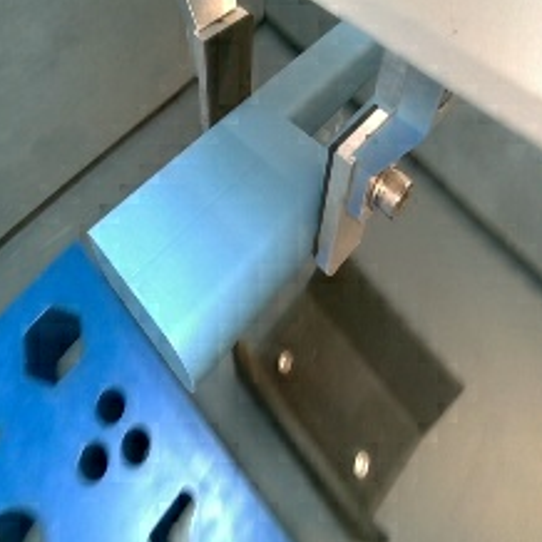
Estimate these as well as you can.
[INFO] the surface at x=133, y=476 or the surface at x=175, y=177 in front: surface at x=175, y=177
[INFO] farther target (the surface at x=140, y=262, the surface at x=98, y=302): surface at x=98, y=302
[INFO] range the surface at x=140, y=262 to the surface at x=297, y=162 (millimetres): 61
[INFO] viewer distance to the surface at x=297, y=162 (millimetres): 140
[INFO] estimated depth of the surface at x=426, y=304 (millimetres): 329
